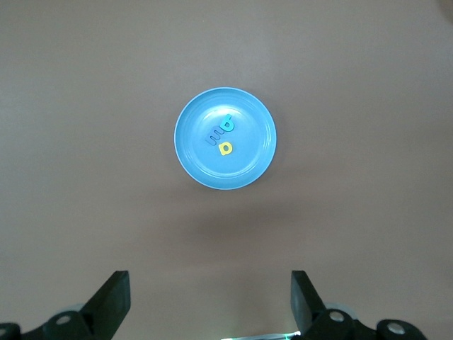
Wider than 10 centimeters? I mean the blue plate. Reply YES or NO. YES
